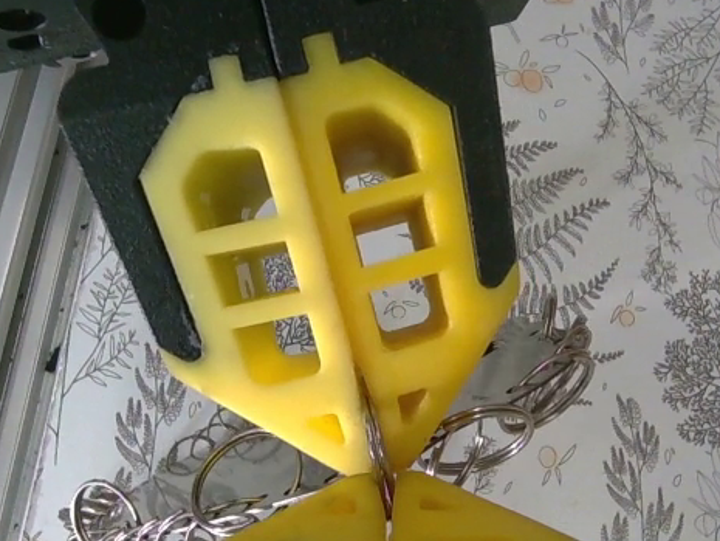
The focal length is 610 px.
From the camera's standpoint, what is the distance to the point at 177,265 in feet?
0.261

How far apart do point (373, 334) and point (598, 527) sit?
21.0cm

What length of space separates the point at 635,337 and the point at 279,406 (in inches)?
8.91

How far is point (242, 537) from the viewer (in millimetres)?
71

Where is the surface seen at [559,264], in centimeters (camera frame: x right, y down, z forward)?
(9.2, -0.3, 27.5)

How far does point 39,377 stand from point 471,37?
23.8cm

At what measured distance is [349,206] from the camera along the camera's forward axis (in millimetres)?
79

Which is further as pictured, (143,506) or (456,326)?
(143,506)

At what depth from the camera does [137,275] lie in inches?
3.14

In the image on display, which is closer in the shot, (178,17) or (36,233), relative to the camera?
(178,17)

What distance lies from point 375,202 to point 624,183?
0.247 m

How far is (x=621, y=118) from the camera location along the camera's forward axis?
0.980ft

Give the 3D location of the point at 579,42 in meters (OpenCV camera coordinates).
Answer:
(0.114, -0.118, 0.309)

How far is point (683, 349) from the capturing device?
0.880ft

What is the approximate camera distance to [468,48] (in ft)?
0.242

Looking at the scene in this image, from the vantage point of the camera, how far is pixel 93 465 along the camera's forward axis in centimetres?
23.6

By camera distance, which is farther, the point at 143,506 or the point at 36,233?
the point at 36,233
